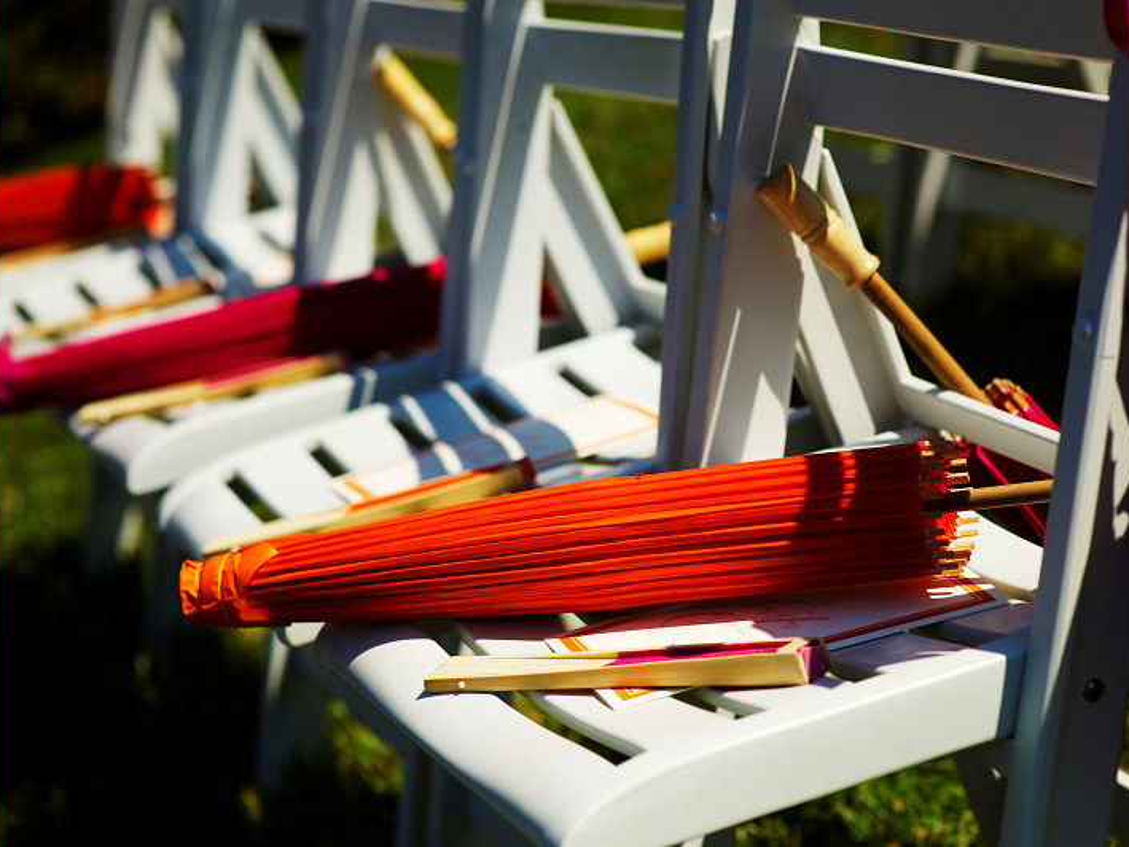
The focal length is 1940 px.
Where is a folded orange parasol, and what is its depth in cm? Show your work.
Position in the image: (607, 545)
Edge pixels: (180, 589), (957, 507)
Span in pixels = sqrt((957 - 180)**2 + (589 - 507)**2) = 781 px
Physical span ~ 41.0 cm
Depth = focal length * physical span / span in pixels = 1940 * 41.0 / 781 = 101.8 cm
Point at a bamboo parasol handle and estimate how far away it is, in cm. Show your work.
Position in the image: (857, 269)
Edge pixels: (771, 177), (988, 403)
Span in pixels = sqrt((988 - 771)**2 + (403 - 177)**2) = 313 px
Physical span ~ 17.4 cm
Depth = focal length * physical span / span in pixels = 1940 * 17.4 / 313 = 107.8 cm
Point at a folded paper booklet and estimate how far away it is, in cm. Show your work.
Position in the image: (784, 621)
Edge pixels: (554, 650), (1003, 596)
Span in pixels = sqrt((1003 - 554)**2 + (650 - 596)**2) = 452 px
Physical span ~ 23.6 cm
Depth = focal length * physical span / span in pixels = 1940 * 23.6 / 452 = 101.3 cm
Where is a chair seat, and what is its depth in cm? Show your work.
Position in the image: (403, 433)
Edge pixels: (164, 500), (656, 366)
Span in pixels = sqrt((656 - 164)**2 + (500 - 366)**2) = 510 px
Physical span ~ 35.4 cm
Depth = focal length * physical span / span in pixels = 1940 * 35.4 / 510 = 134.7 cm
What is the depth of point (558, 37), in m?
1.35
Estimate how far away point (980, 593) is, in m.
1.01
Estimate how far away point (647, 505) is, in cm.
102.1
